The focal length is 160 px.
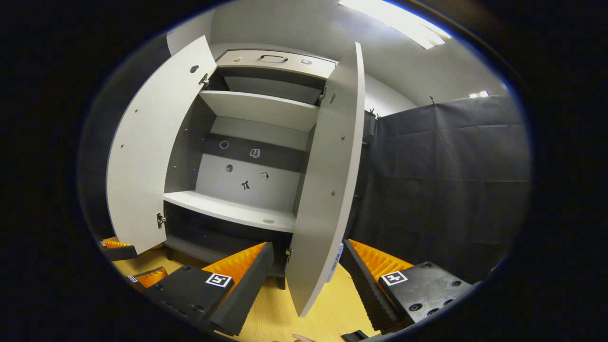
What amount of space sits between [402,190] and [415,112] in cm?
73.2

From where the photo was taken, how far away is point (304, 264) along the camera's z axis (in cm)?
27.5

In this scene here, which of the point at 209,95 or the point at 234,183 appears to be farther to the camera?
the point at 234,183

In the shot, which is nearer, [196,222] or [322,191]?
[322,191]

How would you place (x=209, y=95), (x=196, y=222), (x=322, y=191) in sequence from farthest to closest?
(x=196, y=222)
(x=209, y=95)
(x=322, y=191)

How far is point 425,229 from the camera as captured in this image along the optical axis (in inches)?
26.64

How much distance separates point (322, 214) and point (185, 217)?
2.236 feet

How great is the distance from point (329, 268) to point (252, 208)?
0.495 m

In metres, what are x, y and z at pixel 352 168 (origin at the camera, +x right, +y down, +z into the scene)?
(0.064, -0.010, 0.199)

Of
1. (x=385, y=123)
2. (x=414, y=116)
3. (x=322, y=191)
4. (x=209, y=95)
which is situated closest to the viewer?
(x=322, y=191)

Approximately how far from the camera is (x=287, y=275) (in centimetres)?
39.4

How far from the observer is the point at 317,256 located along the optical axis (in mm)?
222

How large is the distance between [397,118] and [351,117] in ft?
3.958

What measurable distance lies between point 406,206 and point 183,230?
52.50 inches

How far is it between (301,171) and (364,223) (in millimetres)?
827

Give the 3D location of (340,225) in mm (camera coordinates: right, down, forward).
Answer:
(48, 78, 190)

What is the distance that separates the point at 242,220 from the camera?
41.6 cm

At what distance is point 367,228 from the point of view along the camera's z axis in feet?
3.552

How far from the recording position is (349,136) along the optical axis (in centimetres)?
21.6

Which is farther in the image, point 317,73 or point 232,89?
point 232,89

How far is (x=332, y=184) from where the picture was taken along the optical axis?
24.2cm

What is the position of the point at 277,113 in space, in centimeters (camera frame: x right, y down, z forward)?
(-10.9, -28.1, 56.0)

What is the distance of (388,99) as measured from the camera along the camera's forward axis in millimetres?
2025
